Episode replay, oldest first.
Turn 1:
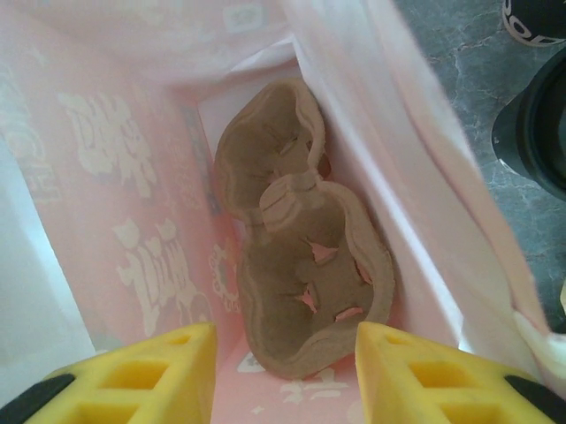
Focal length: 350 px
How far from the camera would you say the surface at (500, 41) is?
26.3 cm
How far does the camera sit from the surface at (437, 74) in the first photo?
27.8 cm
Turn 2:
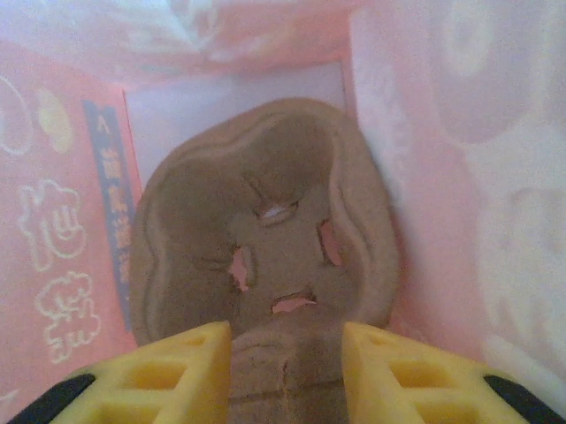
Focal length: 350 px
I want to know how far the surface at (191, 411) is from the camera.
5.8 cm
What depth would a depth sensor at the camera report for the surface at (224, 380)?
8.4 cm
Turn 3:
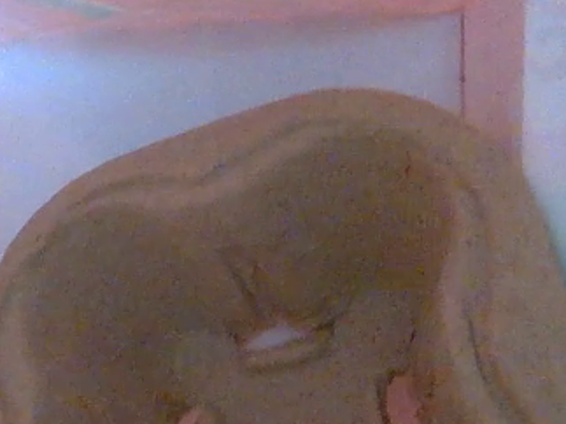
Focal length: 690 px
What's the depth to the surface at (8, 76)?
15.3 cm
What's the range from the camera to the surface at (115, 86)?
15.4 cm
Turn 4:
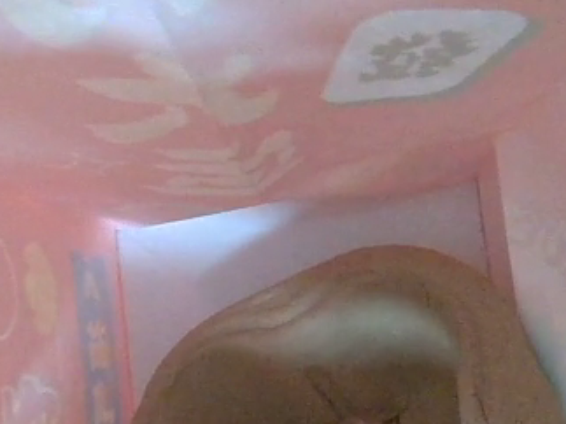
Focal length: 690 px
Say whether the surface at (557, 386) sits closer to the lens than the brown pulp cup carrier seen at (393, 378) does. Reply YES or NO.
YES
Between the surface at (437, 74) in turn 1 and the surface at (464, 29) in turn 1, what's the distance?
3.8 cm
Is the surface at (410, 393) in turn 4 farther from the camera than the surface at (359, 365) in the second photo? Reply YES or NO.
YES
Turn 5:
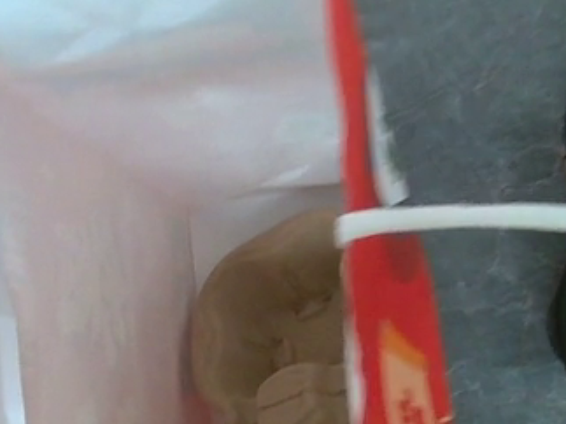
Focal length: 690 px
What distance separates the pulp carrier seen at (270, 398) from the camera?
30.6 cm
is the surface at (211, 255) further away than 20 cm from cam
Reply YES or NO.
YES
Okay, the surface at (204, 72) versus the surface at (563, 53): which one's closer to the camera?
the surface at (204, 72)
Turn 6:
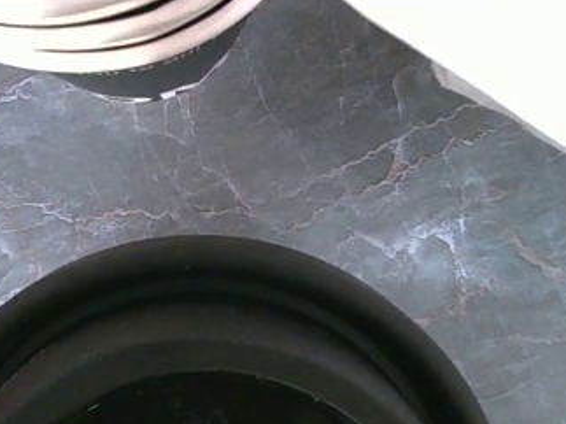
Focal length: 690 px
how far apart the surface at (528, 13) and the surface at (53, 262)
15.0 cm
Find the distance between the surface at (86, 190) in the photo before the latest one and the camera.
26.6 cm
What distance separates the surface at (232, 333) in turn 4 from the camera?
17.4 cm
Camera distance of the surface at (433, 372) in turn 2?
7.0 cm
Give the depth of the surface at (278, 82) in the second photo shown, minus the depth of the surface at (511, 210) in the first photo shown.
-10.5 cm
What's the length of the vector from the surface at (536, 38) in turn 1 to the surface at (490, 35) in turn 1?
3.0 cm
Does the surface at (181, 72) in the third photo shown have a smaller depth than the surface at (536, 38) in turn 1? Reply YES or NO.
YES
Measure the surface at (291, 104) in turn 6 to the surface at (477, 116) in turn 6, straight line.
5.9 cm
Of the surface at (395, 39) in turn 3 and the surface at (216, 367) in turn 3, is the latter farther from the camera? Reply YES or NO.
NO
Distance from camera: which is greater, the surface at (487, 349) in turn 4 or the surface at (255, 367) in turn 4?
the surface at (255, 367) in turn 4
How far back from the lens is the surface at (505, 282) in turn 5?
37.5 cm
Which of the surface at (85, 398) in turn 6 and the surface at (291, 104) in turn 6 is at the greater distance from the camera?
the surface at (291, 104) in turn 6
